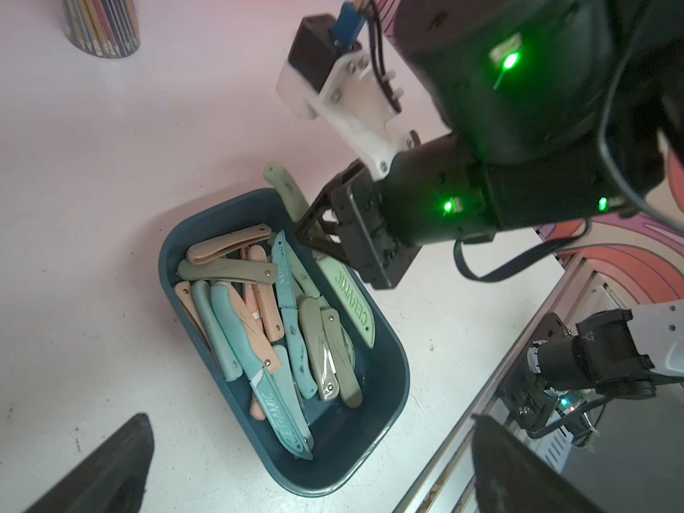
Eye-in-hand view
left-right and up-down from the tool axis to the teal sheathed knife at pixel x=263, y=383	left by 4 centimetres / down by 15 centimetres
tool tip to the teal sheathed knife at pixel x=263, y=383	21 centimetres
